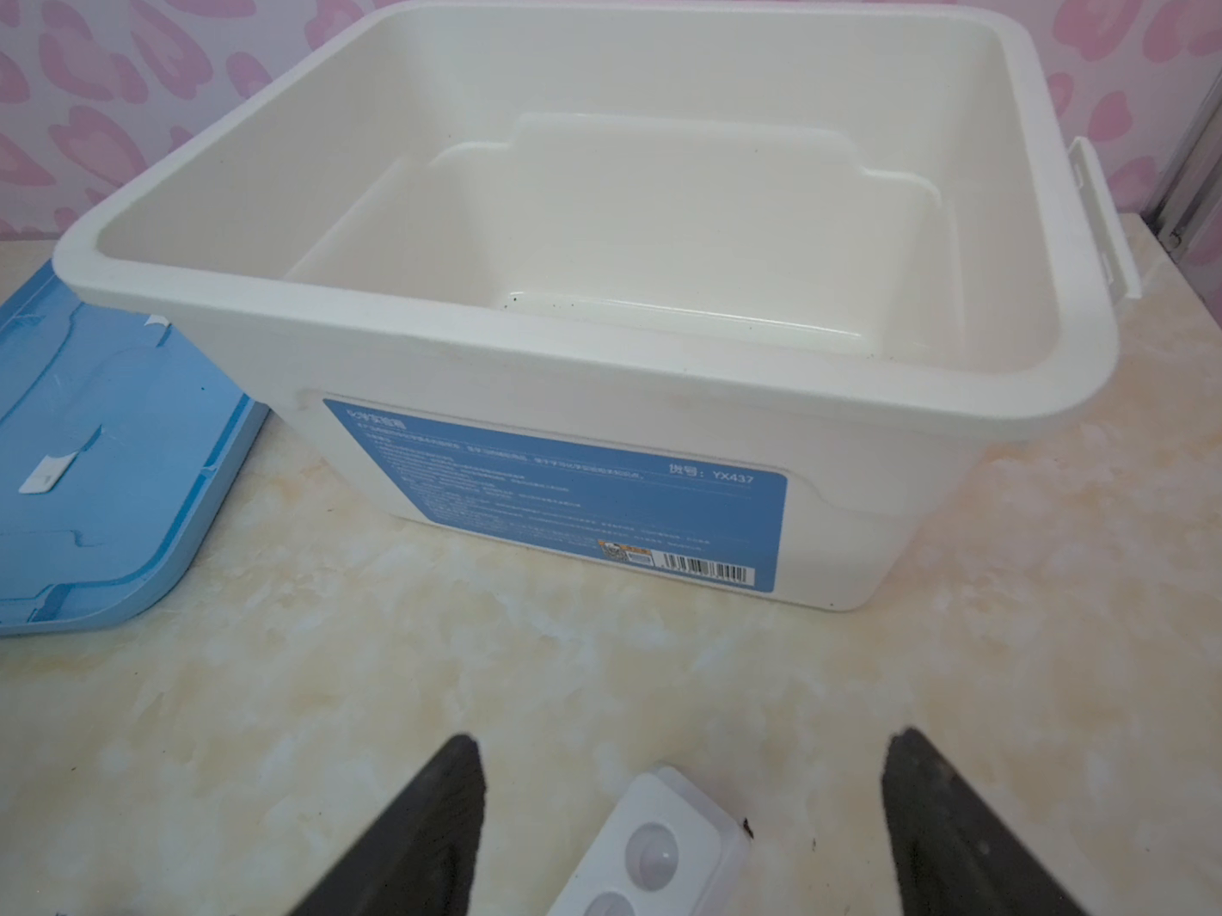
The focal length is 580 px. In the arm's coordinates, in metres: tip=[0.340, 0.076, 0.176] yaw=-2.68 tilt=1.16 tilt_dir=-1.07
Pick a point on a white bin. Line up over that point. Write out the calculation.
White bin: at (651, 280)
Spot straight below the gripper: (702, 854)
Offset right in the picture ≈ -0.025 m
Offset up in the picture ≈ 0.306 m
Picture right, in the arm's axes = (cos(yaw), sin(yaw)) = (cos(-2.68), sin(-2.68)) = (-0.895, -0.445)
Picture up, in the arm's axes = (-sin(yaw), cos(yaw)) = (0.445, -0.895)
Move = offset right × picture right + offset up × picture up = -0.025 × (-0.895, -0.445) + 0.306 × (0.445, -0.895) = (0.159, -0.263) m
Target = tip + move = (0.340, 0.076) + (0.159, -0.263) = (0.499, -0.187) m
Distance to move = √(0.159² + (-0.263)²) = 0.307 m
Lined up to begin with (within 0.02 m)? 0.307 ≥ 0.02, so no
